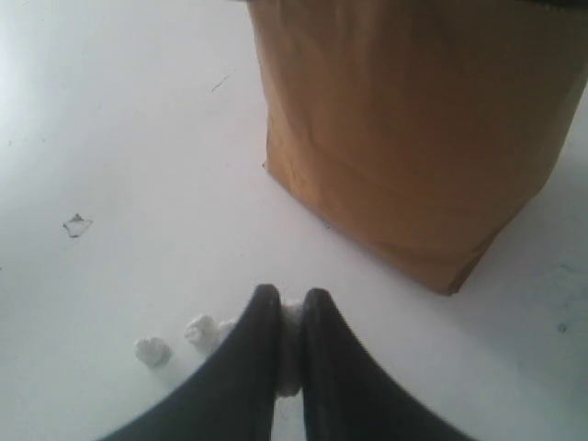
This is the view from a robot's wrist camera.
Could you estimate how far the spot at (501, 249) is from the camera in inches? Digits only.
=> 14.7
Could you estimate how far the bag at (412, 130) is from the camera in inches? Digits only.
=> 8.6
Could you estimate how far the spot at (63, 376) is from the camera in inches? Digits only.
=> 13.4
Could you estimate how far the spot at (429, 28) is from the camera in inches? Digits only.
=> 6.6
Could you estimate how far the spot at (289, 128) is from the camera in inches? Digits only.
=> 11.9
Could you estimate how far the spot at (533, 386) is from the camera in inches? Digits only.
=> 12.4
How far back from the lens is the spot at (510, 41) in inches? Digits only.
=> 6.3
